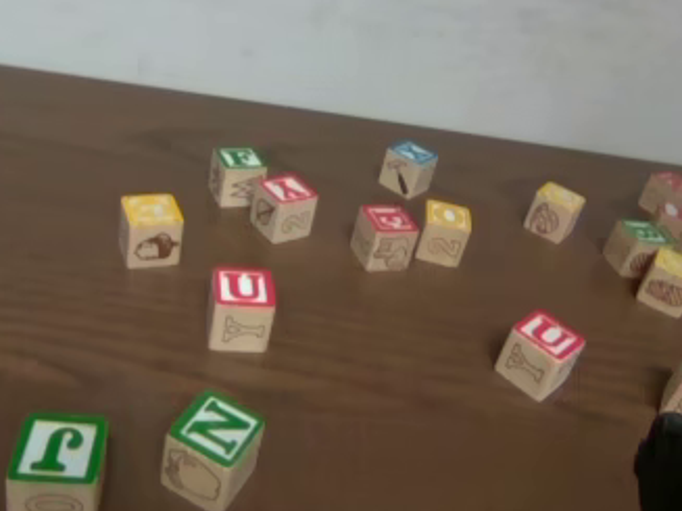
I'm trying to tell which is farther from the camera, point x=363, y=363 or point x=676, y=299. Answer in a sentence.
In this photo, of point x=363, y=363 and point x=676, y=299, the more distant one is point x=676, y=299.
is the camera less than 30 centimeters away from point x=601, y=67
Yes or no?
No.
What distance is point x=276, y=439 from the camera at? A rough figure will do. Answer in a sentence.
In camera coordinates, point x=276, y=439 has a depth of 31 centimeters.
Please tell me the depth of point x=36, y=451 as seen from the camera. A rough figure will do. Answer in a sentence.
From the lens, point x=36, y=451 is about 24 centimeters away.
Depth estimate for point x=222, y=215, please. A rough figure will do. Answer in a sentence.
Point x=222, y=215 sits 44 centimeters from the camera.
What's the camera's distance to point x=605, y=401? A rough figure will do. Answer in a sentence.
Looking through the camera, point x=605, y=401 is about 38 centimeters away.
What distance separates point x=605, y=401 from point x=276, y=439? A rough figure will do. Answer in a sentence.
A straight line from point x=605, y=401 to point x=276, y=439 would be 19 centimeters long.
